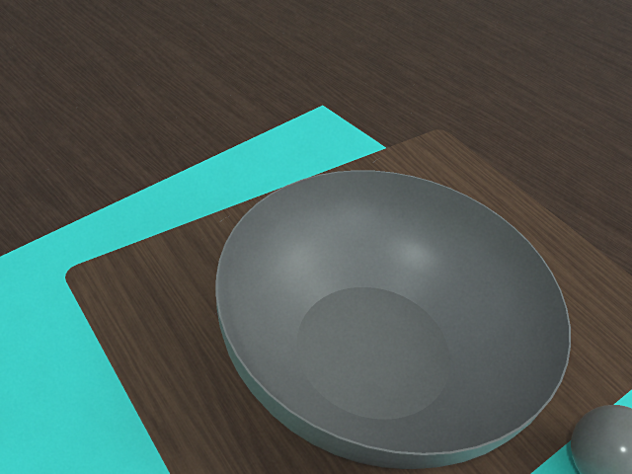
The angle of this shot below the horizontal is 46 deg.
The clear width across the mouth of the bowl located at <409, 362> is 23.0 centimetres.
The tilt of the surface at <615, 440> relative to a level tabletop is 35 deg.
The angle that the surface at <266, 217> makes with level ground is 79 deg.
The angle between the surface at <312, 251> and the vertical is 53 deg.
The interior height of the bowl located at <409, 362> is 7.4 centimetres.
